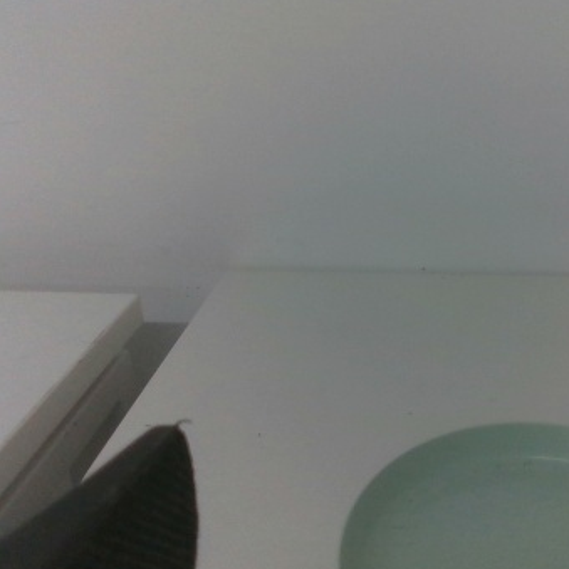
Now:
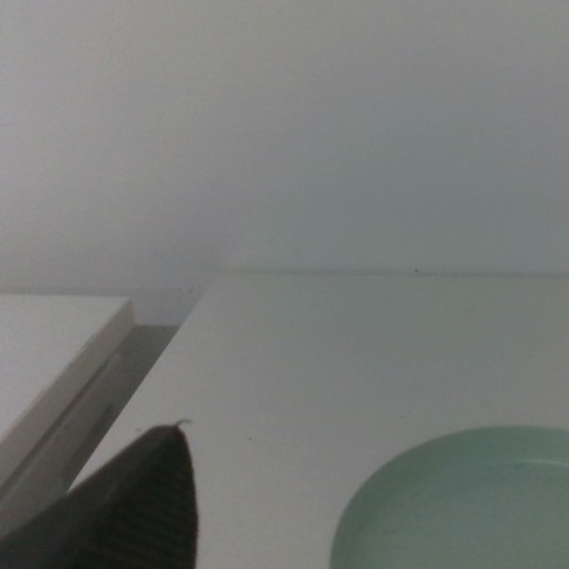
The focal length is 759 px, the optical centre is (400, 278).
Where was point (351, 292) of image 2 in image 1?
[358, 290]
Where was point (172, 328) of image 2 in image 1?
[180, 325]
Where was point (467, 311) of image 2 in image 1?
[474, 309]
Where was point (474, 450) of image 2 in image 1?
[481, 448]
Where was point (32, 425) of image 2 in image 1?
[42, 422]
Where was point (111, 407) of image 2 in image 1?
[119, 403]
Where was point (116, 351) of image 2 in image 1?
[124, 348]
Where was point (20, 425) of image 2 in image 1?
[30, 422]
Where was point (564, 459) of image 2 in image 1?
out of view
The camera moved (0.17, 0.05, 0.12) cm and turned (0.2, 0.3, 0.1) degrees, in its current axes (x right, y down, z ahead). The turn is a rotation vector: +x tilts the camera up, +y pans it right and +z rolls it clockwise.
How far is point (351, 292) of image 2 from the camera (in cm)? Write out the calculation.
In image 1: (358, 290)
Lens distortion: small
Without the rotation = (358, 290) rotated by (-0.2, -0.3, -0.1) degrees = (354, 293)
Shift in x = 354 − 351 = 3 px, too small to triangulate
Estimated depth ≈ 61.5 cm
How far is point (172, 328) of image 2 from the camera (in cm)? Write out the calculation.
In image 1: (180, 325)
Lens distortion: small
Without the rotation = (180, 325) rotated by (-0.2, -0.3, -0.1) degrees = (176, 328)
Shift in x = 176 − 172 = 4 px, too small to triangulate
Estimated depth ≈ 67.0 cm
